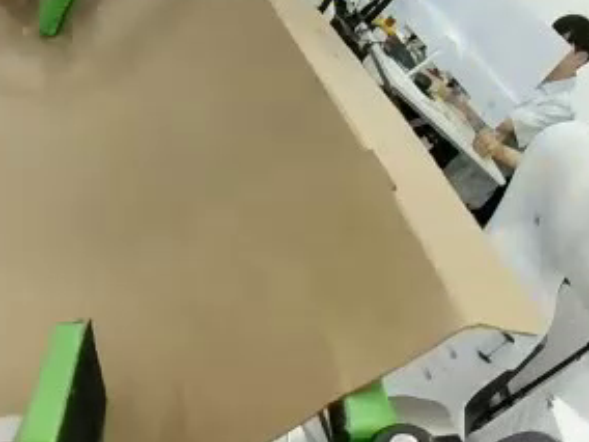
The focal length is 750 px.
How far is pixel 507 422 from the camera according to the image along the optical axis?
3029 millimetres

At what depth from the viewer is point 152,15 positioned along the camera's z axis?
0.833ft

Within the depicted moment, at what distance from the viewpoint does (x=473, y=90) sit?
2.502 metres

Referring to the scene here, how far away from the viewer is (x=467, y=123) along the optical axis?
8.271 ft

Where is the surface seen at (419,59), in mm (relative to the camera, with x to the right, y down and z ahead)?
(458, -572, 2634)

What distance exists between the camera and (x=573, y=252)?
2.020ft

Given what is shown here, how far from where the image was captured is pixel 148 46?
0.245 meters

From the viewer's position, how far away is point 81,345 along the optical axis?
141mm

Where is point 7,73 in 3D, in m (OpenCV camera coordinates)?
(-0.102, -0.052, 0.250)

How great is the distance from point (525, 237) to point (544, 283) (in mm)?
46

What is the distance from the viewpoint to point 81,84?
243 millimetres

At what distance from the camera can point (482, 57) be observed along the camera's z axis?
2.464 metres

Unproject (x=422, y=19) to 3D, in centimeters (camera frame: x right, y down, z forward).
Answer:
(47.0, -71.4, 261.7)
